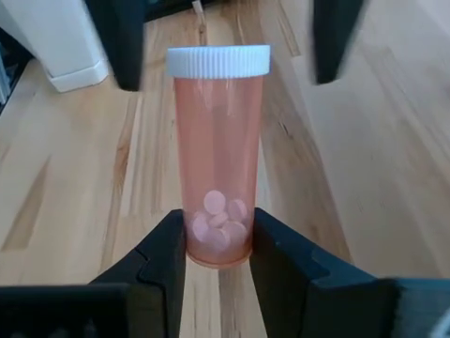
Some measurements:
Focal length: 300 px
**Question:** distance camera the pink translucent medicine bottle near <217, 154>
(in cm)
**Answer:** 8.2 cm

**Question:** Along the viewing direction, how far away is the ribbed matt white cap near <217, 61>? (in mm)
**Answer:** 72 mm

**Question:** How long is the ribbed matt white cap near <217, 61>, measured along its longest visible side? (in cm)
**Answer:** 2.7 cm

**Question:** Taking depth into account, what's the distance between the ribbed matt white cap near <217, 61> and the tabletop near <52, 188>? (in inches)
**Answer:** 11.6 in

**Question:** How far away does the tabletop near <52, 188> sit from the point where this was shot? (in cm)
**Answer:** 32.0 cm

